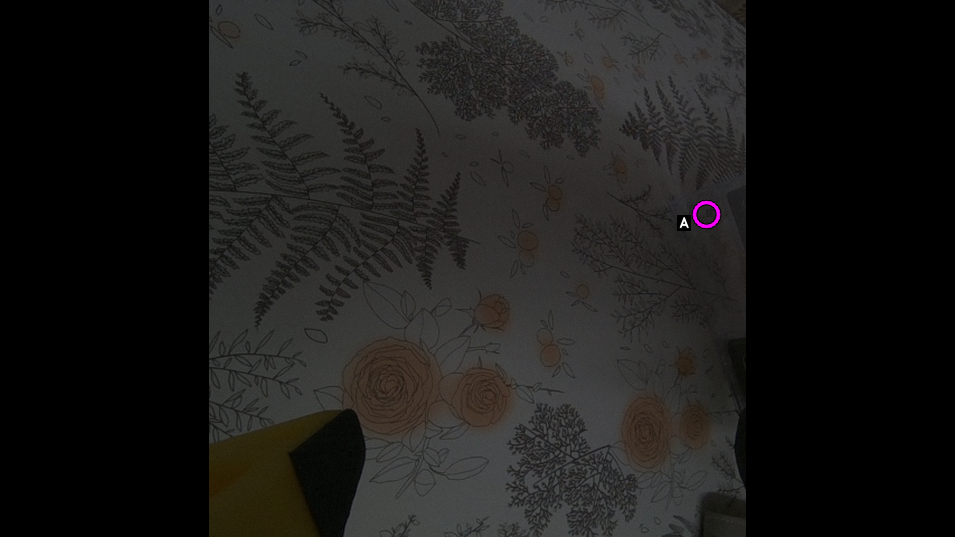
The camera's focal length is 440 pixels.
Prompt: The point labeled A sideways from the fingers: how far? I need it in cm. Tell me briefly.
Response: Probably 12.2 centimeters to the right.

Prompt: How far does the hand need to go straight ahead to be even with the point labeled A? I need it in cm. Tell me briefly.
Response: I'd say 24.5 centimeters.

